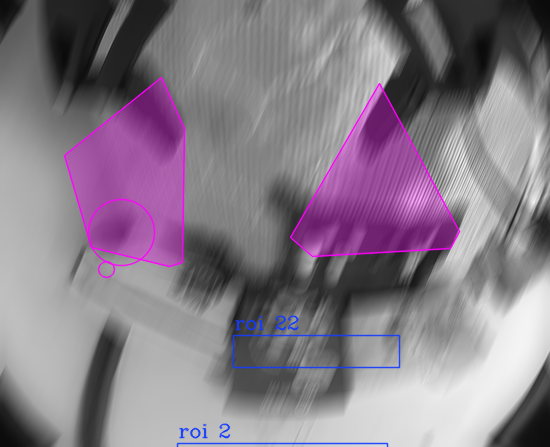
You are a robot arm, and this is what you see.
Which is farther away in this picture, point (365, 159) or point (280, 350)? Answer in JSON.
{"answer": "point (280, 350)"}
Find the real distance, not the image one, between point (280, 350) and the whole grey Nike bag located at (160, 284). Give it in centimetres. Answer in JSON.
{"answer_cm": 25.4}
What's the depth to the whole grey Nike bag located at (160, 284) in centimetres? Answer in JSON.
{"answer_cm": 31.4}
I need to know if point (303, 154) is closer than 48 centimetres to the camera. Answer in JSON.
{"answer": true}
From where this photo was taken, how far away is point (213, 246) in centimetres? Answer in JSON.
{"answer_cm": 37.6}
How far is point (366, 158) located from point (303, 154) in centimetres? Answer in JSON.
{"answer_cm": 9.2}
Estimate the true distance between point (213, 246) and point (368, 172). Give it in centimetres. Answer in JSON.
{"answer_cm": 29.0}
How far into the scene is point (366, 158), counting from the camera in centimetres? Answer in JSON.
{"answer_cm": 26.8}
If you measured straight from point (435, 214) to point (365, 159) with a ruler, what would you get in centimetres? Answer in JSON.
{"answer_cm": 20.1}
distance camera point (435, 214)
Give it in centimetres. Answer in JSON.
{"answer_cm": 31.1}
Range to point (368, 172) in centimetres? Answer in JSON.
{"answer_cm": 28.0}
